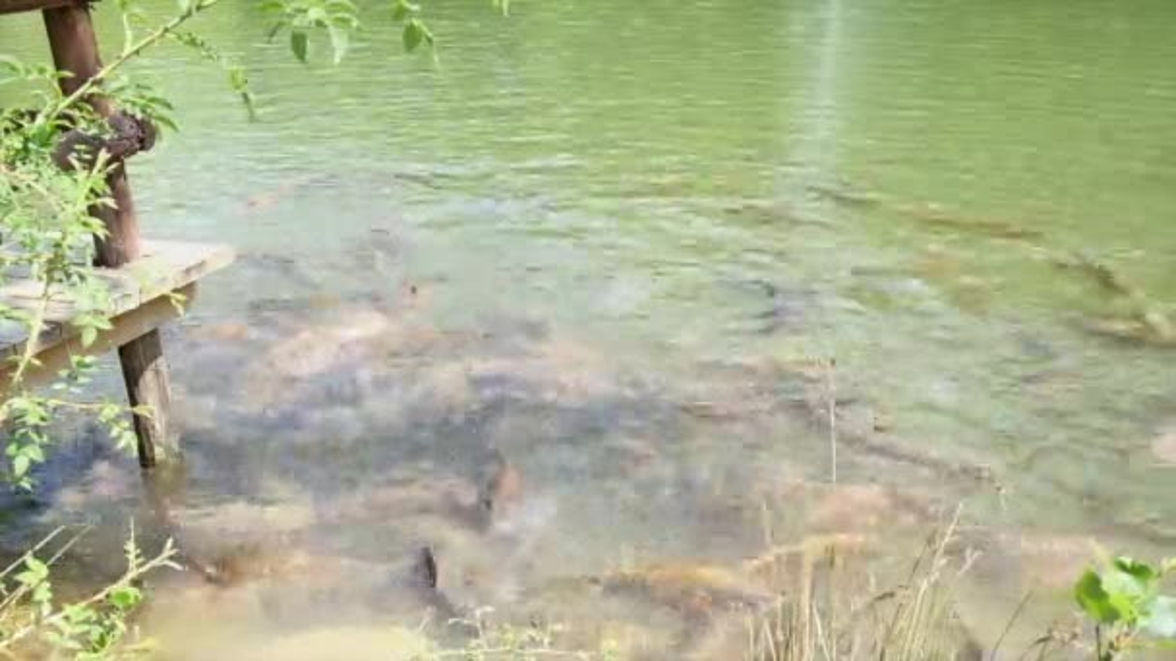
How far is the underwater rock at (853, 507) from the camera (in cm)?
377.1
